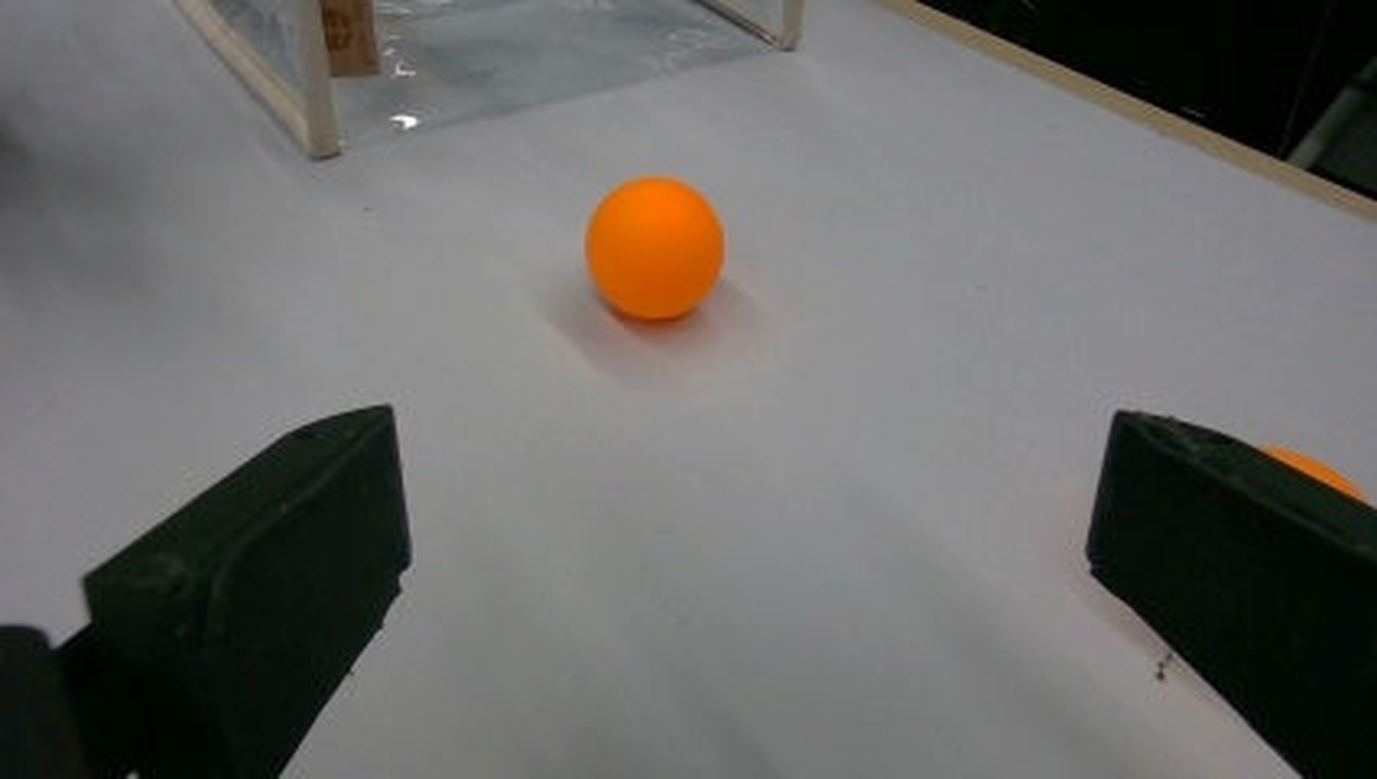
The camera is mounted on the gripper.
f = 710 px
Query: Let me know whether the orange ball located at (651, 241) exceeds 3in in width.
(A) Yes (B) No
Result: (B) No
